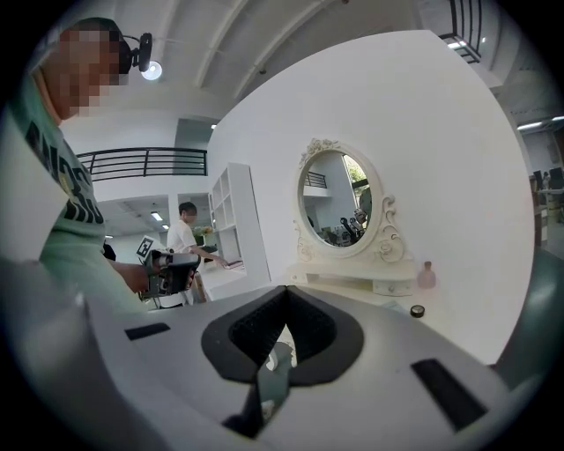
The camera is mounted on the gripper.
For this image, determine the depth of point (222,161). I need it in m. Number only. -> 2.137
For this image, determine the depth of point (310,158). I need it in m. Number only. -> 0.780
For this image, determine the depth of point (242,250). I need it in m. Number only. -> 1.227
For this image, determine the depth of point (263,262). I need it in m. Number only. -> 1.339
For this image, determine the depth of point (298,185). I need it in m. Number only. -> 0.884
For this image, determine the depth of point (319,182). I need it in m. Number only. -> 0.819
Is point (342,116) at less than 0.2 metres from the camera? Return a boolean. -> False
